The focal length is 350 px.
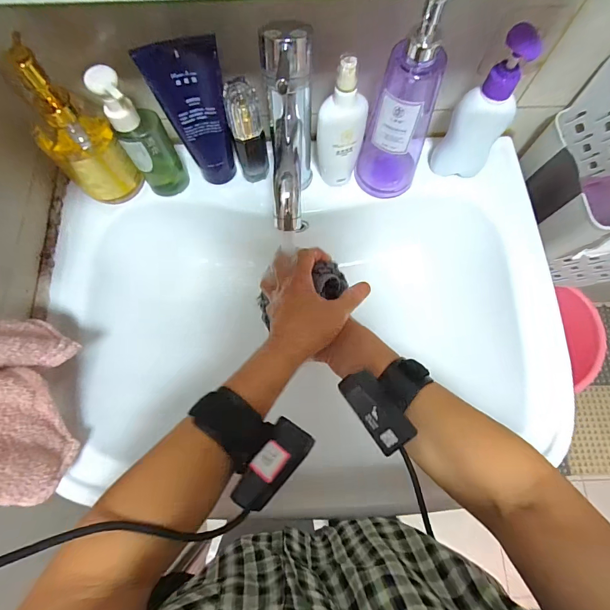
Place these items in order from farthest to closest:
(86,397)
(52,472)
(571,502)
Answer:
(86,397) > (52,472) > (571,502)

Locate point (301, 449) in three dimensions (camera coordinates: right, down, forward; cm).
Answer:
(-0.3, 11.5, 28.0)

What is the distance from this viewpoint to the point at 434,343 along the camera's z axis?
52.5 cm

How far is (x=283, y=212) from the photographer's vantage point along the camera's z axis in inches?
13.50

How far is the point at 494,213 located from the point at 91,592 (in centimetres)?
52.8

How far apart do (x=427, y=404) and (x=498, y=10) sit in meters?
0.37

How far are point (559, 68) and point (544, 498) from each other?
0.42 m

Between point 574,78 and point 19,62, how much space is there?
54.2 centimetres

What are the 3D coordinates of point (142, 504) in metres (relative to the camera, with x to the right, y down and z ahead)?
(-0.105, 0.129, 0.228)

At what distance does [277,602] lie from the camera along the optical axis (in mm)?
207

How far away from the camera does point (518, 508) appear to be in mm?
245

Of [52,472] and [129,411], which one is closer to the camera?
[52,472]

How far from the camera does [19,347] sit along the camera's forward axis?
0.30 metres

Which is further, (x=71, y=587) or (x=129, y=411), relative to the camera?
(x=129, y=411)

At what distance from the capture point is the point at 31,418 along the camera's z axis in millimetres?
309

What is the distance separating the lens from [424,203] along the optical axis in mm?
515

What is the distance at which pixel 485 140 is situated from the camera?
397 mm

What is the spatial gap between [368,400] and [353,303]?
0.10m

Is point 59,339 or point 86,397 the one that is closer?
point 59,339

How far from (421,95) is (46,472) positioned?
48.1 cm

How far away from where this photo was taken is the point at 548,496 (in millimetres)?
242

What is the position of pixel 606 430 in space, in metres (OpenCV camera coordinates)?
(0.907, 0.377, 1.059)

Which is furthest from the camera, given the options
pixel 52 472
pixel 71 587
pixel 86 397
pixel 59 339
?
pixel 86 397
